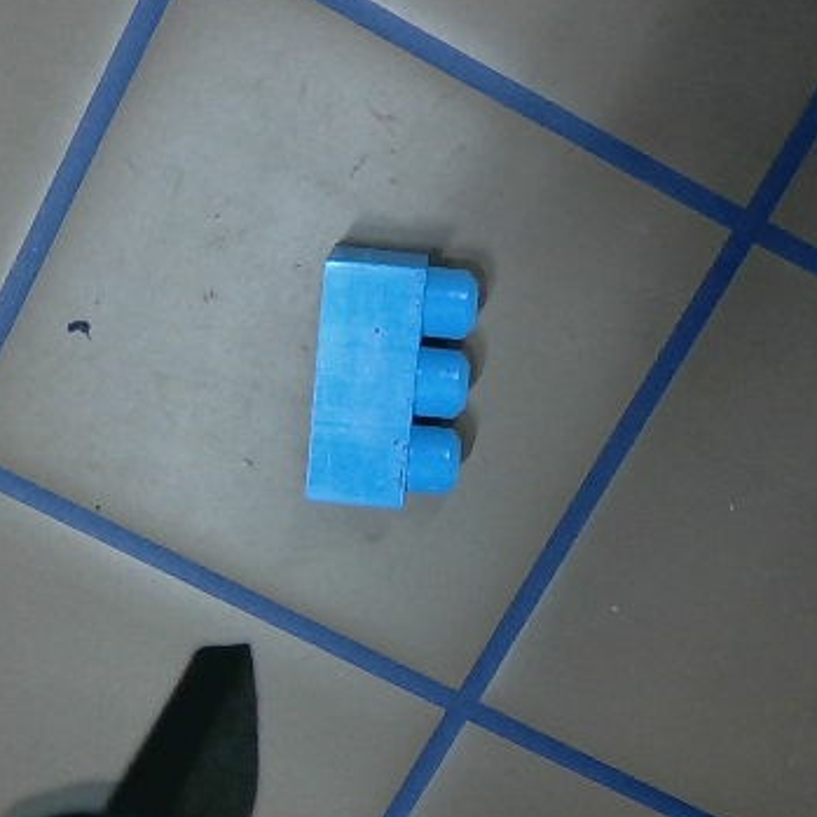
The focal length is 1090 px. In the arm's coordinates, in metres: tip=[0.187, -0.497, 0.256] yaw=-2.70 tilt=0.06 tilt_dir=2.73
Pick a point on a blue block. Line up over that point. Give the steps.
Blue block: at (382, 385)
Spot straight below the gripper: (515, 303)
Gap right in the picture ≈ -0.052 m
Gap up in the picture ≈ -0.024 m
Picture right, in the arm's axes = (cos(yaw), sin(yaw)) = (cos(-2.70), sin(-2.70)) = (-0.904, -0.427)
Picture up, in the arm's axes = (-sin(yaw), cos(yaw)) = (0.427, -0.904)
Move = gap right × picture right + gap up × picture up = -0.052 × (-0.904, -0.427) + (-0.024) × (0.427, -0.904) = (0.037, 0.044) m
New position = tip + move = (0.187, -0.497) + (0.037, 0.044) = (0.224, -0.453) m
Length of the move = √(0.037² + 0.044²) = 0.057 m
Lined up already (within 0.02 m)? 0.057 ≥ 0.02, so no
